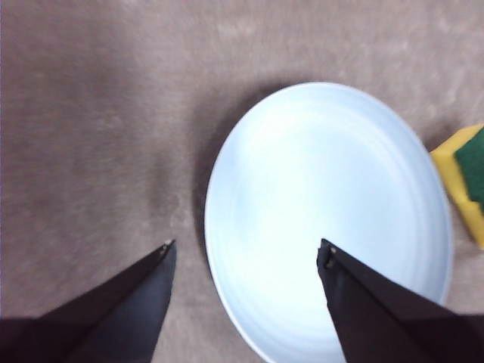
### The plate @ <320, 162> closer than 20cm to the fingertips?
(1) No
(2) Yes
(2) Yes

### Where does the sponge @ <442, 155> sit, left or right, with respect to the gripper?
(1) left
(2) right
(2) right

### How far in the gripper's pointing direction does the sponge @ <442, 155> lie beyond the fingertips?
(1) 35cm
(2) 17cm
(2) 17cm

